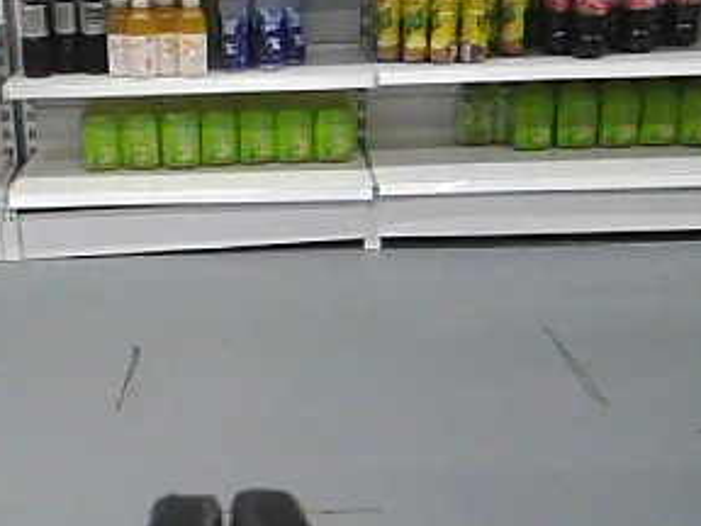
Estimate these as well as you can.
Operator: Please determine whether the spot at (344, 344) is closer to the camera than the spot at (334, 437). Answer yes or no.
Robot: No.
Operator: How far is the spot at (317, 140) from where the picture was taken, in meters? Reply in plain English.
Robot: That's 3.06 meters.
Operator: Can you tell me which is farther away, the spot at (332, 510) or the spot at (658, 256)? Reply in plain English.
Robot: The spot at (658, 256), I'd say.
